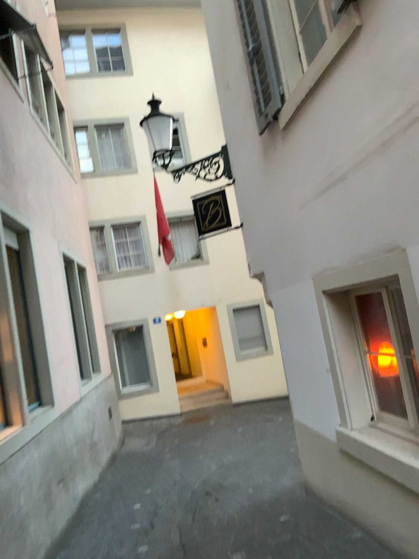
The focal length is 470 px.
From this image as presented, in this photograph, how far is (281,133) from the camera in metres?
3.79

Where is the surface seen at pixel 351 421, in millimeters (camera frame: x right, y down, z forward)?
(1045, 1082, 3418)

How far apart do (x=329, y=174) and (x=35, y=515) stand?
3705 millimetres

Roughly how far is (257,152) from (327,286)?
1695mm

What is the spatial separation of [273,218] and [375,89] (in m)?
2.02

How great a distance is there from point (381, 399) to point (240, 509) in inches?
80.3

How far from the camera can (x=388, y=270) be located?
99.6 inches

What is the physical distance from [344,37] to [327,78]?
32 cm

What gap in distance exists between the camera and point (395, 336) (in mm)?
2678

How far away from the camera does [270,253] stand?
4.58m

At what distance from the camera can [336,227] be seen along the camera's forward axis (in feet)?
10.0

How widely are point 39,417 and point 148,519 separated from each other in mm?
1563

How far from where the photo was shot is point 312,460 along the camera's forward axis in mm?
4227

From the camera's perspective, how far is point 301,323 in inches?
155

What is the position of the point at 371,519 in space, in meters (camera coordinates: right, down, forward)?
(1.12, 1.70, 3.23)

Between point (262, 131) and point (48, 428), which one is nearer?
point (262, 131)

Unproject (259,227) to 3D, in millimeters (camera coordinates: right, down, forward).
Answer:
(531, -480, 4844)

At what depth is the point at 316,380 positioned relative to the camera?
12.7 ft

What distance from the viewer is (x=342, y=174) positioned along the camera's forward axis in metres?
2.86
